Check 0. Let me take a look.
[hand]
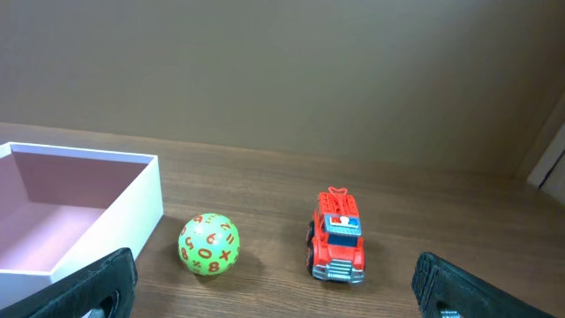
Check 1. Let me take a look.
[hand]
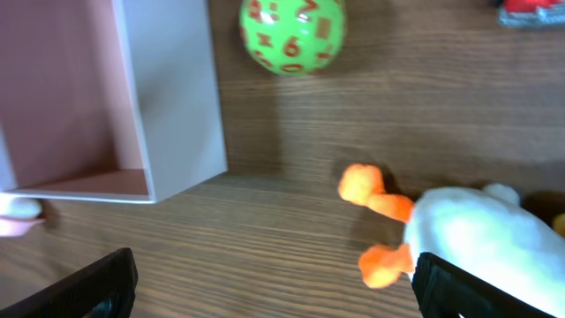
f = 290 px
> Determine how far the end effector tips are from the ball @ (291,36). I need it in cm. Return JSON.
{"answer_cm": 12.1}
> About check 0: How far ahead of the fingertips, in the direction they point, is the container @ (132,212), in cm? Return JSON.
{"answer_cm": 17.4}
